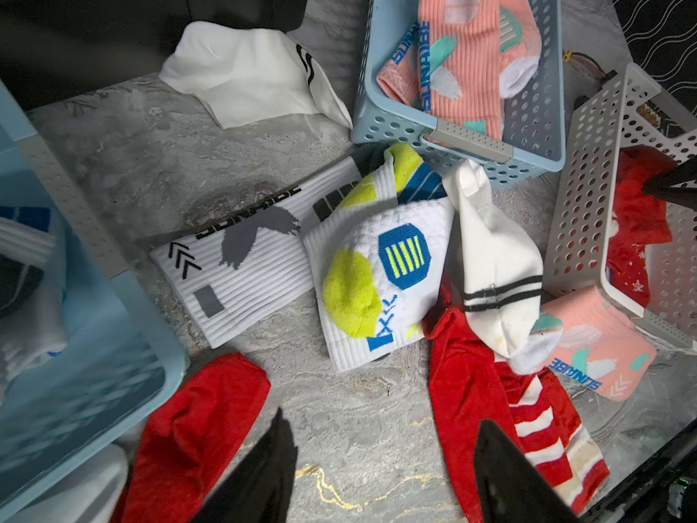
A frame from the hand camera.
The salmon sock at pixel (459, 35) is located 0.357m from the end effector's fingertips.
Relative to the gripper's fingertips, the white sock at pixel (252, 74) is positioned 0.123m left, 0.104m up and 0.265m forward.
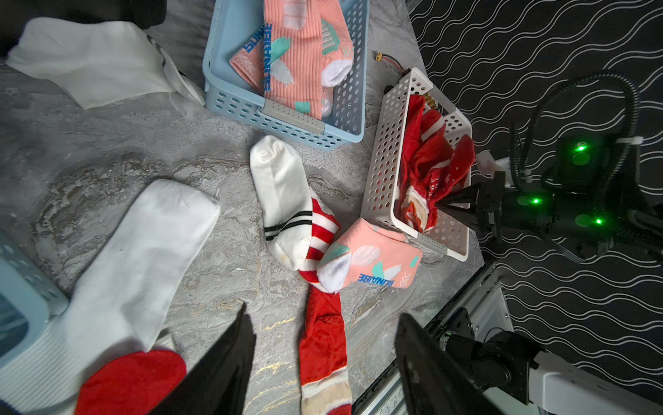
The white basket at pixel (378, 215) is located 0.281m from the end effector's fingertips.
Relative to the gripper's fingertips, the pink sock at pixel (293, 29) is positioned 0.047m left, 0.138m up and 0.330m forward.
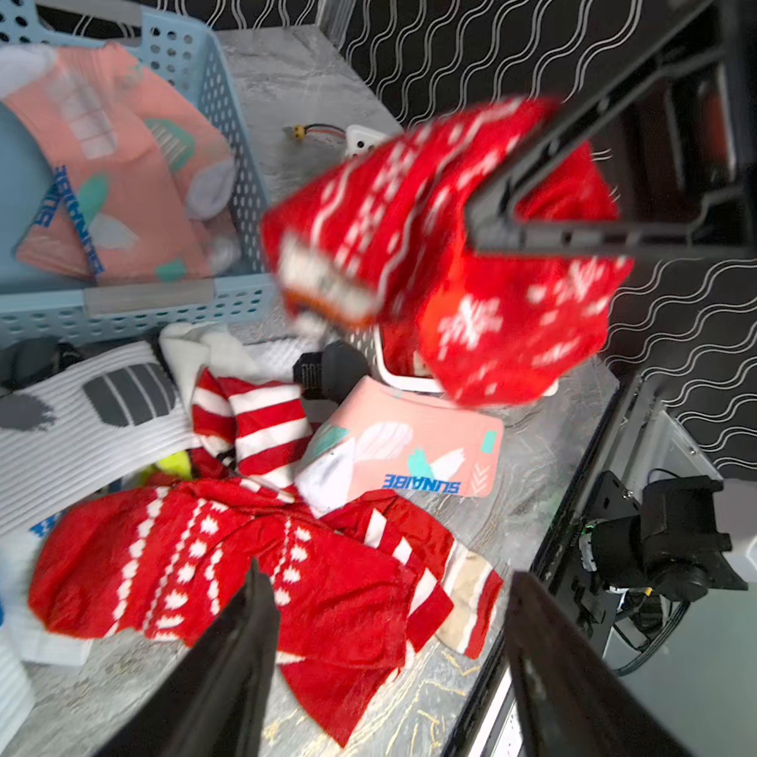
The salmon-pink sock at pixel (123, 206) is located 0.358m from the end effector's fingertips.
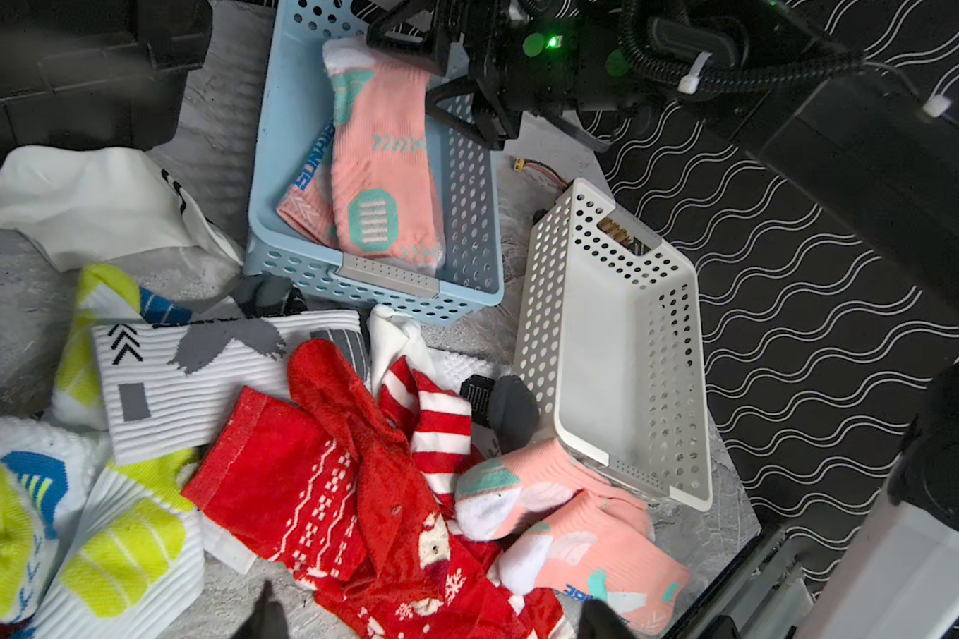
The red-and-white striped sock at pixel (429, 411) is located 0.269m from the end effector's fingertips.
